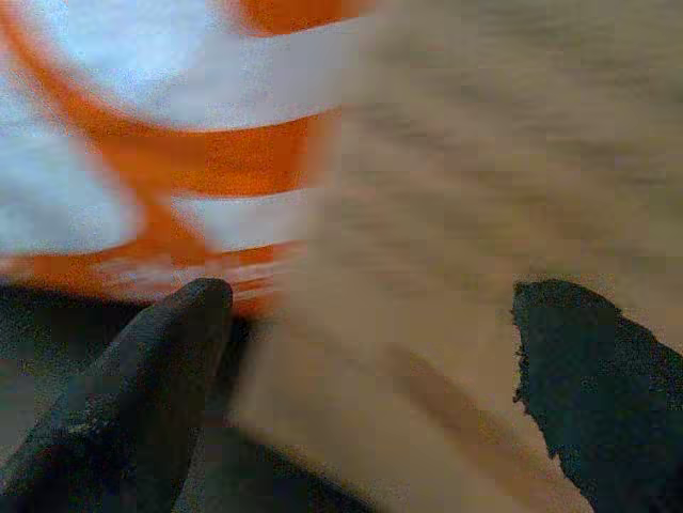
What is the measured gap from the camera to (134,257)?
8.70 inches

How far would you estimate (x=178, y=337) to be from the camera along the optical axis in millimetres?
72

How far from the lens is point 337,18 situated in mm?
143

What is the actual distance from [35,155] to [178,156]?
0.207 ft

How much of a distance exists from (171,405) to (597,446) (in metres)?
0.068

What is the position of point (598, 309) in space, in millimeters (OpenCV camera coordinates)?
(50, 11, 85)

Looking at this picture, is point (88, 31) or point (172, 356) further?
point (88, 31)

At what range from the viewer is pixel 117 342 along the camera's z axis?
70mm

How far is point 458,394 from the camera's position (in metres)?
0.133

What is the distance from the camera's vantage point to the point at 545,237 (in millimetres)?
92

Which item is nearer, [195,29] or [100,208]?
[195,29]

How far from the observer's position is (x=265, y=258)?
219 millimetres

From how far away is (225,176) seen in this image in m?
0.182

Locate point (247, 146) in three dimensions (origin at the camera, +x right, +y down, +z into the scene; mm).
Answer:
(-37, -41, 172)

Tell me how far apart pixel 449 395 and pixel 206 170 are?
128 millimetres

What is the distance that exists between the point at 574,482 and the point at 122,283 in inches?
9.15

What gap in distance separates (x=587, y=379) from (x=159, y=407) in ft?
0.225

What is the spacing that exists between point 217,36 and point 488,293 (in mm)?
118

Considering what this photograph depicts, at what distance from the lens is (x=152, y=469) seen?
6.3 centimetres

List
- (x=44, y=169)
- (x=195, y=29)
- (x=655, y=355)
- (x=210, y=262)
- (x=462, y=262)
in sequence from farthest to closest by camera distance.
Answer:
1. (x=210, y=262)
2. (x=44, y=169)
3. (x=195, y=29)
4. (x=462, y=262)
5. (x=655, y=355)

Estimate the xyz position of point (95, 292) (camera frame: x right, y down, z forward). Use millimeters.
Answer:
(-140, 23, 247)

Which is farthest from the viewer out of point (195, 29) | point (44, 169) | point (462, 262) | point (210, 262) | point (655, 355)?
point (210, 262)

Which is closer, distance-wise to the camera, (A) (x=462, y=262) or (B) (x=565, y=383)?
(B) (x=565, y=383)
